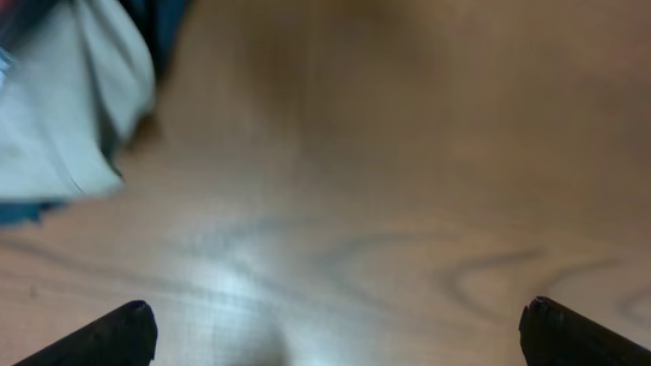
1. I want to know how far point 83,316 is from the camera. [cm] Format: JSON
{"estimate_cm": 31.3}
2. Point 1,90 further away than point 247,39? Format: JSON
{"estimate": false}
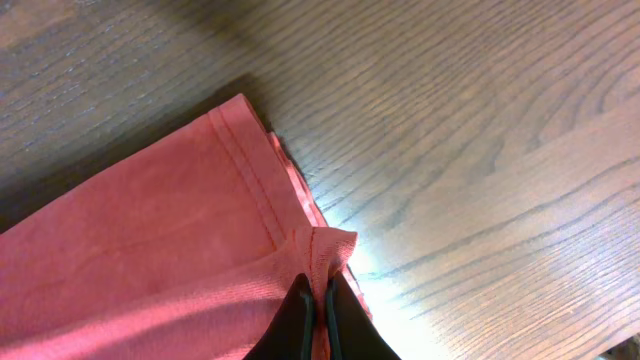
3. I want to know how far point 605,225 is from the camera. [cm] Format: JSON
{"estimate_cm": 26.2}
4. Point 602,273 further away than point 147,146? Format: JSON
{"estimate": true}
